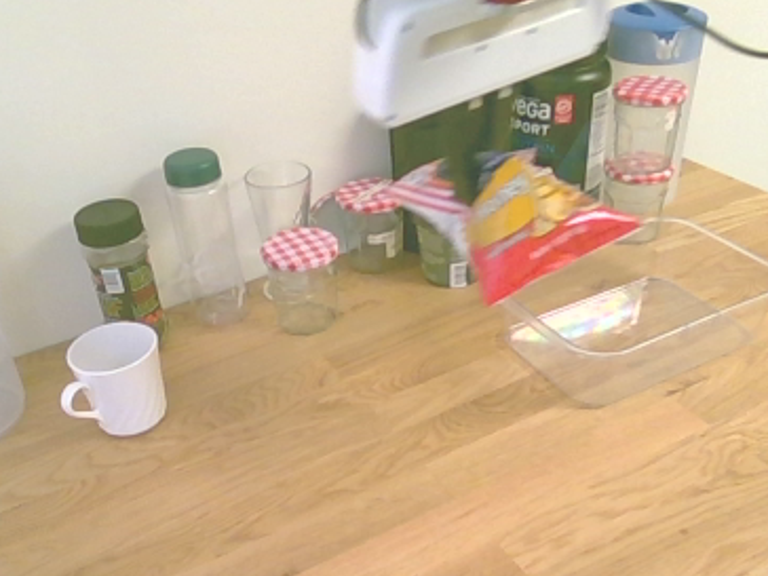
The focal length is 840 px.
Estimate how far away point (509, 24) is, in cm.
53.9
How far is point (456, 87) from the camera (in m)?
0.54
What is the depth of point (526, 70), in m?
0.57
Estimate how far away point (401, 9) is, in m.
0.49
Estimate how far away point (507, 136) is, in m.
0.61
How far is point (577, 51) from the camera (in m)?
0.59
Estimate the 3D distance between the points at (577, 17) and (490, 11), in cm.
8.2
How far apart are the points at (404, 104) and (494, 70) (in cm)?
7.5
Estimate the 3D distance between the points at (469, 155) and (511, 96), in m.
0.05
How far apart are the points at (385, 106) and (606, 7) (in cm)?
18.5
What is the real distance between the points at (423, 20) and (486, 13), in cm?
5.4
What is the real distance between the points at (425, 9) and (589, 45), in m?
0.17
